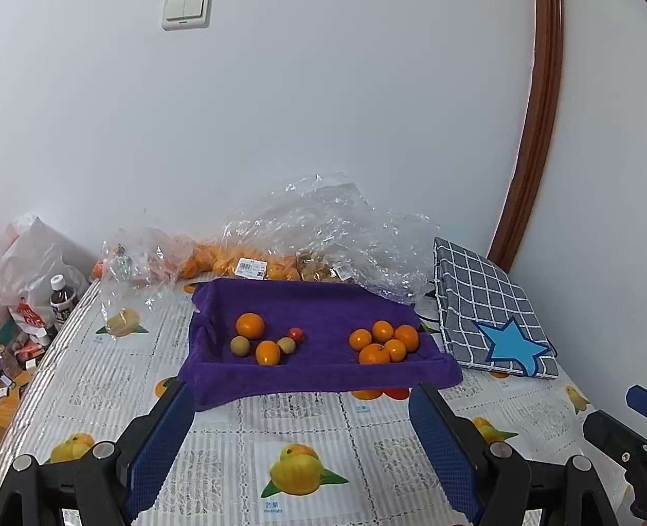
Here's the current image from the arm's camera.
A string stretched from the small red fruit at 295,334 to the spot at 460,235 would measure 22 inches.
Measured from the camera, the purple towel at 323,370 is 14 inches away.
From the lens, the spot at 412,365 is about 15 inches away.
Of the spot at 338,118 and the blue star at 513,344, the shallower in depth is the blue star at 513,344.
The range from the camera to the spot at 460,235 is 30 inches.
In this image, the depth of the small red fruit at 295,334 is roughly 17 inches.
